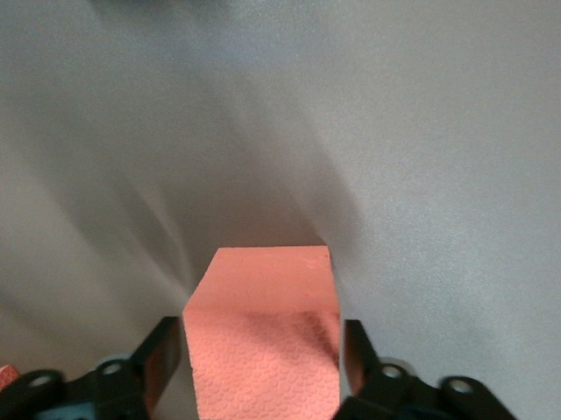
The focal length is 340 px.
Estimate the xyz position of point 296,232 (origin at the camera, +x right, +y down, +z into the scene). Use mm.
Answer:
(7, 10, 180)

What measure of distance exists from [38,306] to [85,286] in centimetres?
3.6

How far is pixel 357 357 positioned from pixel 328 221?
7.0 cm

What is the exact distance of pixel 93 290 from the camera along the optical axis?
0.651ft

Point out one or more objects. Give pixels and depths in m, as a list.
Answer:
- orange block (262, 350): 0.128 m

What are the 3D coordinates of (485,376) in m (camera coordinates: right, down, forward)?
(0.117, 0.095, 0.196)

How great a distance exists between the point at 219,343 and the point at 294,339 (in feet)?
0.093

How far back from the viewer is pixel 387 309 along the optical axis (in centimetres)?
18.8

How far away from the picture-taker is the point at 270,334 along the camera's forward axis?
0.413ft

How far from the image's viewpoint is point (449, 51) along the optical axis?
0.151 m

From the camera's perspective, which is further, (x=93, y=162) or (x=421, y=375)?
(x=421, y=375)

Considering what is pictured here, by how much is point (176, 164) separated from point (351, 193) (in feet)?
0.296

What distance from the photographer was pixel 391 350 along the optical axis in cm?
19.5

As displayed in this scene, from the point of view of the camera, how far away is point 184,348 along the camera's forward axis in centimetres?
20.6

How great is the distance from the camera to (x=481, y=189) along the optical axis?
166 millimetres

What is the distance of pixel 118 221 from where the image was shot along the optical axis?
185 mm

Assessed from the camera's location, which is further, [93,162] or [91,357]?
[91,357]
